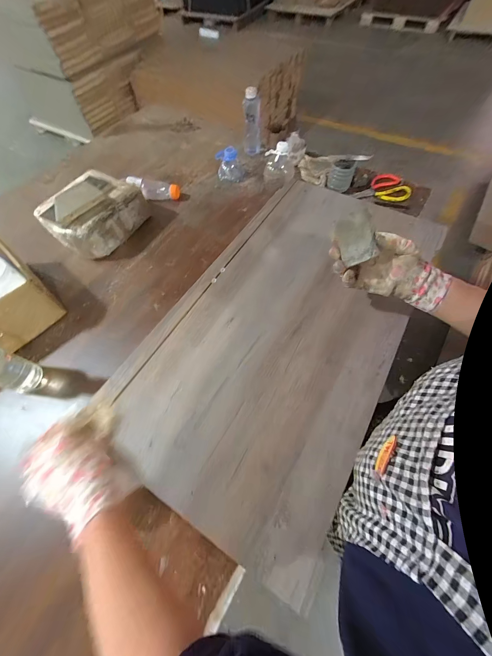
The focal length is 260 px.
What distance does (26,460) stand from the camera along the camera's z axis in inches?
13.33

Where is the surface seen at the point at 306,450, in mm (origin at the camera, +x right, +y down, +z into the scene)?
(88, 177, 375)

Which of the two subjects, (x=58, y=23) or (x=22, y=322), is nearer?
(x=22, y=322)

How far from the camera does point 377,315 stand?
0.47m

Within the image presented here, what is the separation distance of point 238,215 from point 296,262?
13.20 inches

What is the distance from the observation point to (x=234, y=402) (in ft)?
1.34

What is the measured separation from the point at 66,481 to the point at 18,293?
436mm

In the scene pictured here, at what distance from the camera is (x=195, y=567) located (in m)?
0.41

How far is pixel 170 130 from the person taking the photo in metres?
1.00

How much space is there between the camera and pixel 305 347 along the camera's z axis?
0.44 metres

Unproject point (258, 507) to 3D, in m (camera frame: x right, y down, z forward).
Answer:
(0.017, 0.236, 0.341)

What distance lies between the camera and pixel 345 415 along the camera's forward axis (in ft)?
1.29

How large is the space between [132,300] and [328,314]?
472 mm

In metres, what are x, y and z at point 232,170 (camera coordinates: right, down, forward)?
(-0.044, -0.522, 0.854)

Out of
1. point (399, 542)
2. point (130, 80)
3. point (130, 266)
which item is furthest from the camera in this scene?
point (130, 80)

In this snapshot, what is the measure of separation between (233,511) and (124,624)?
14.4 cm

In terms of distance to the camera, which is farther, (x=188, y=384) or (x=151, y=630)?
(x=188, y=384)

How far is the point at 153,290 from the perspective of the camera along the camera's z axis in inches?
25.79

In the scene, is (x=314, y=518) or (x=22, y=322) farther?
(x=22, y=322)

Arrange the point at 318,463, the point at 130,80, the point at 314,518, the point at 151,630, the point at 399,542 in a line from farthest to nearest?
1. the point at 130,80
2. the point at 318,463
3. the point at 314,518
4. the point at 151,630
5. the point at 399,542

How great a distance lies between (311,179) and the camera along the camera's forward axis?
32.33 inches

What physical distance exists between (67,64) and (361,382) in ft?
9.16

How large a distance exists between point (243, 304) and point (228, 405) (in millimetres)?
188
